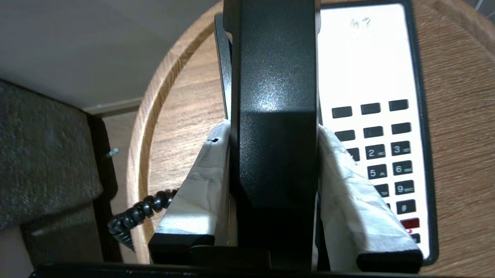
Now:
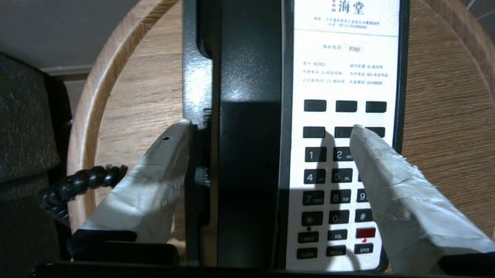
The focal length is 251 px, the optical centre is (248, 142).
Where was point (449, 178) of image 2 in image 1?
[482, 170]
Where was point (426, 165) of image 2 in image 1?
[456, 159]
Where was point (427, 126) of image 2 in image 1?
[450, 121]
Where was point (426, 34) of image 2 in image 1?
[436, 36]
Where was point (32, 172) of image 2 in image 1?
[81, 201]
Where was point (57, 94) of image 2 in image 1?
[98, 130]
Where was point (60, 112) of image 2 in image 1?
[100, 147]
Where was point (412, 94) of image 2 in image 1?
[430, 92]
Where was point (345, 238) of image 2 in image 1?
hidden
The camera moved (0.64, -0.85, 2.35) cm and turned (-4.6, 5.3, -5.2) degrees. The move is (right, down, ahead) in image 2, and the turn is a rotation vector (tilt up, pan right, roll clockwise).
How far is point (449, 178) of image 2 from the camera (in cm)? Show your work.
Match in image 1: (482, 170)
Lens distortion: small
With the camera's turn undone = (482, 170) rotated by (4.6, -5.3, 5.2) degrees = (438, 167)
Parallax in x = 438 - 449 = -11 px
Pixels from centre = 438 - 248 = 190 px
Depth = (focal length * move right - pixels from centre * move ahead) / parallax = (251 * 0.64 - 190 * 2.35) / (-11) = (160.64 - 446.5) / (-11) = -285.86 / (-11) = 26.0 cm
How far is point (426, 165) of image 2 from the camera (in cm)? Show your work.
Match in image 1: (456, 159)
Lens distortion: small
With the camera's turn undone = (456, 159) rotated by (4.6, -5.3, 5.2) degrees = (417, 155)
Parallax in y = 155 - 165 = -10 px
Pixels from centre = 155 - 142 = 13 px
Depth = (focal length * move down - pixels from centre * move ahead) / parallax = (251 * (-0.85) - 13 * 2.35) / (-10) = (-213.35 - 30.55) / (-10) = -243.9 / (-10) = 24.4 cm
